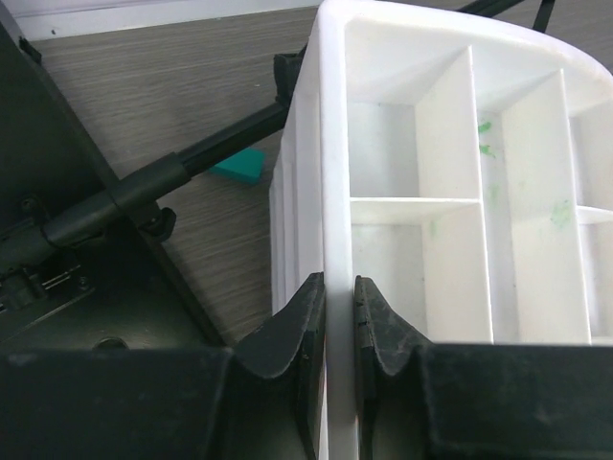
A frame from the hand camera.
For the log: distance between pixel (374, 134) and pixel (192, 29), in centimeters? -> 27.4
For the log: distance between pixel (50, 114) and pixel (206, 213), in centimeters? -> 13.3
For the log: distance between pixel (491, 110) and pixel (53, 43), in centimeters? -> 35.1
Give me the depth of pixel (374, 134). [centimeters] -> 20.0
